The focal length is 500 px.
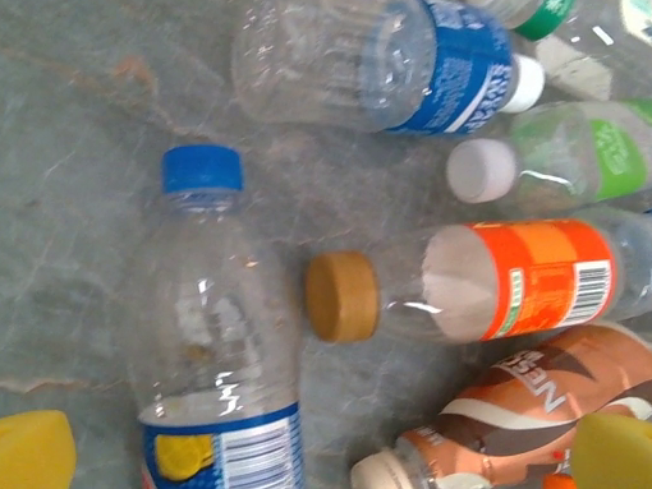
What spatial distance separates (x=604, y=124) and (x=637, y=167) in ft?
0.110

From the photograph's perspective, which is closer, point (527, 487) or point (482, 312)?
point (482, 312)

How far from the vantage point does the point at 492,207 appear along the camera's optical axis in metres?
0.303

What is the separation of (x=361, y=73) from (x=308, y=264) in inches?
3.58

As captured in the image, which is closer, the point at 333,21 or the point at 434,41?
the point at 333,21

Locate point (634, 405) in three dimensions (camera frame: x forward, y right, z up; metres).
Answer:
(0.247, 0.151, -0.079)

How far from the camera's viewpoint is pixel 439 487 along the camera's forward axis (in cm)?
21.9

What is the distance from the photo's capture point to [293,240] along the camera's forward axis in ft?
0.787

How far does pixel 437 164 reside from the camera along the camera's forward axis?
28.7 centimetres

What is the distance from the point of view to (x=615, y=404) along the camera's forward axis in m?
0.242

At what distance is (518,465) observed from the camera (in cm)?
22.8

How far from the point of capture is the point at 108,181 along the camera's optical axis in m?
0.204

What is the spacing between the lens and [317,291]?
219mm

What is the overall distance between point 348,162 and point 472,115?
6.4cm

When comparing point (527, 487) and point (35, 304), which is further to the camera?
point (527, 487)

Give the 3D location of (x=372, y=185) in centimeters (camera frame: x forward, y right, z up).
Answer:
(26.5, 2.4, 3.1)

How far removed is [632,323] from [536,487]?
134 millimetres
